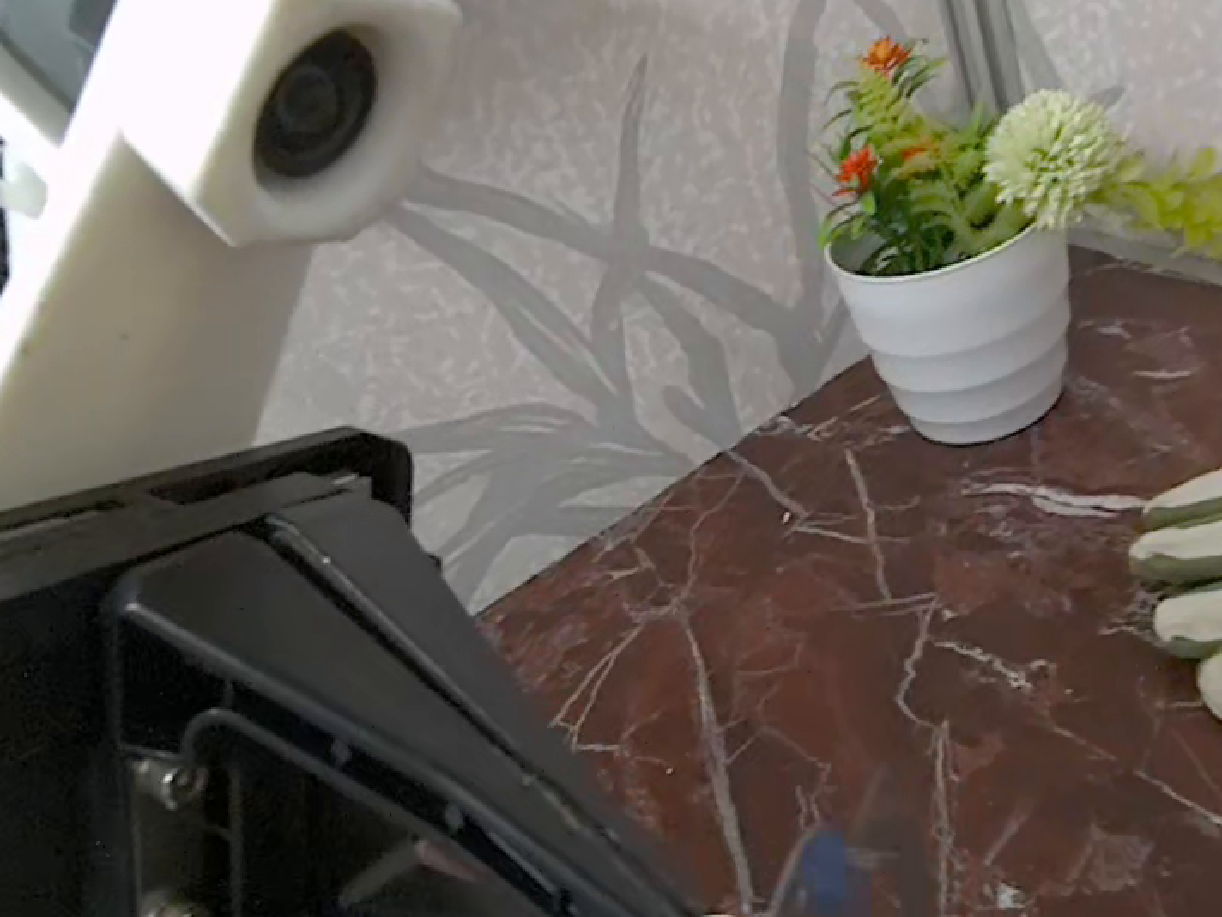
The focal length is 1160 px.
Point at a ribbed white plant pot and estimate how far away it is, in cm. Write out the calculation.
Position in the image: (972, 327)
Endpoints: (870, 355), (1068, 325)
Size in the image = √((1068 − 870)² + (355 − 325)²) = 200 px
Real size ≈ 10.8 cm
Depth = focal length × real size ÷ size in the image = 1160 × 10.8 ÷ 200 = 62.6 cm
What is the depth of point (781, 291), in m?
0.840
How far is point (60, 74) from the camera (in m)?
0.135
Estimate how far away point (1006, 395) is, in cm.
64.4
